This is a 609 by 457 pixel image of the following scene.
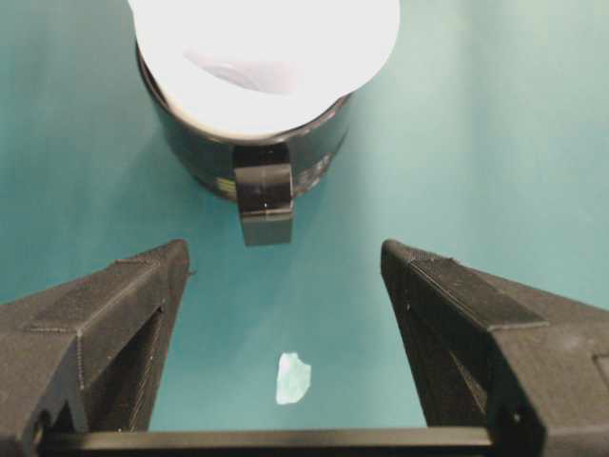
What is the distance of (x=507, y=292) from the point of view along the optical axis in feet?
0.381

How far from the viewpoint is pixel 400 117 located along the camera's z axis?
251mm

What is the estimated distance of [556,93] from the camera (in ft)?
0.840

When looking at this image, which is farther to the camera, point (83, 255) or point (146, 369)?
point (83, 255)

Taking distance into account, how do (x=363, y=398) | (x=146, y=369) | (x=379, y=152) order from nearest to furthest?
(x=146, y=369) → (x=363, y=398) → (x=379, y=152)

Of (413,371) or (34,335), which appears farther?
(413,371)

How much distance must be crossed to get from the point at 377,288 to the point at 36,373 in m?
0.158

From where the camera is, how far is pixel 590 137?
0.820ft

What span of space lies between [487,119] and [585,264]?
0.229ft

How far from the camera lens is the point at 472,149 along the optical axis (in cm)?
24.7

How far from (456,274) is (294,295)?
0.108 m

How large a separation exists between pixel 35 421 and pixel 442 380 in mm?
82

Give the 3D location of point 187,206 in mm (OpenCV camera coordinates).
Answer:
(-41, -7, 238)

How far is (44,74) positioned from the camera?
0.255 meters

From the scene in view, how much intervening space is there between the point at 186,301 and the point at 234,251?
0.086 feet

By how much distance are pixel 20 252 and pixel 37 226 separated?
0.012 meters

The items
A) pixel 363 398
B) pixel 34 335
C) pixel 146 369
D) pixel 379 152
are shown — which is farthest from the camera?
pixel 379 152

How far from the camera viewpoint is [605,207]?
24.1cm

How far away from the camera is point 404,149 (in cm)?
24.7

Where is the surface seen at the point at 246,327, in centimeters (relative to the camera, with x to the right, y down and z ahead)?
(-1.7, 3.8, 22.4)

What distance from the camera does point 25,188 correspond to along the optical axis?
239 mm

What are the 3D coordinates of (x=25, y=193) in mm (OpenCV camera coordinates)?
(-106, -12, 239)

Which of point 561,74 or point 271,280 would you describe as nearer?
point 271,280
